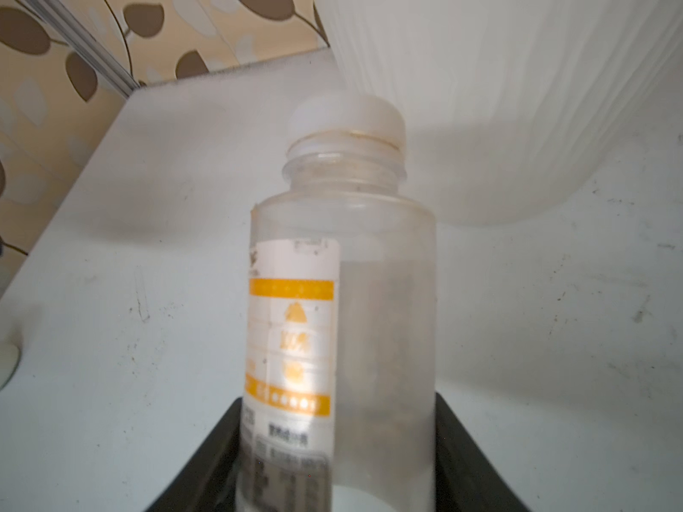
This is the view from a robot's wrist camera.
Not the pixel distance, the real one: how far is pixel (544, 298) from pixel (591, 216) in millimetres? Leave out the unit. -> 80
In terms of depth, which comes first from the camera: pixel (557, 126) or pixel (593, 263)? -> pixel (557, 126)
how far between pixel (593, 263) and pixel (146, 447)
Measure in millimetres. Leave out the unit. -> 430
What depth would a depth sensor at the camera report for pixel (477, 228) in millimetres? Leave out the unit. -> 270
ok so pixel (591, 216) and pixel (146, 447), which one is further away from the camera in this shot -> pixel (146, 447)
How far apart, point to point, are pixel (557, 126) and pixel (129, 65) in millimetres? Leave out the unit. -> 821
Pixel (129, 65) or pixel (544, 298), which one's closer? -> pixel (544, 298)
